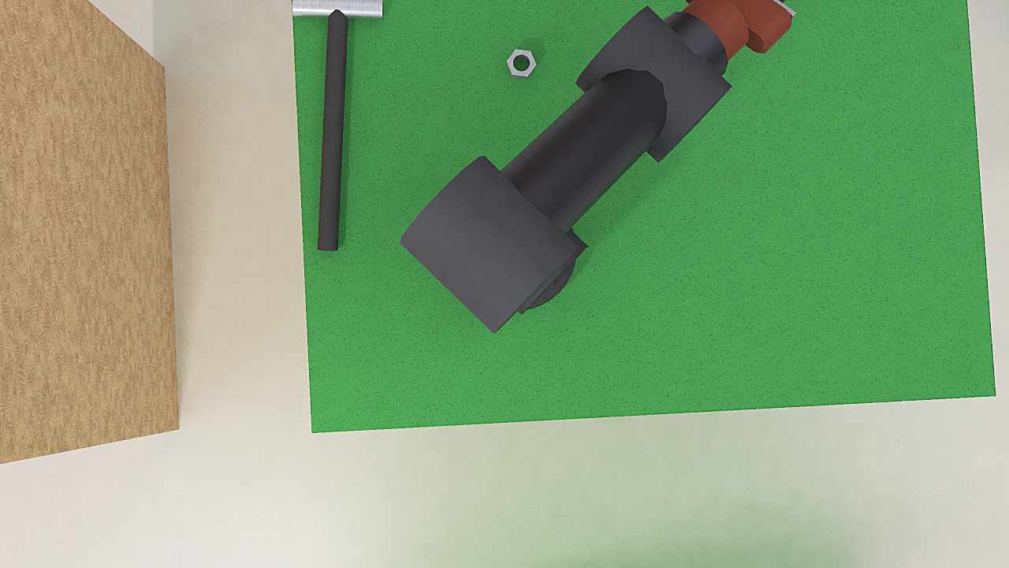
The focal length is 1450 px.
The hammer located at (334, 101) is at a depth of 1.77 metres.
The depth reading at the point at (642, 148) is 1.43 metres.
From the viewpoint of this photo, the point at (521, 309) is 1.66 metres away.
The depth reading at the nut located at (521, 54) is 1.78 metres.
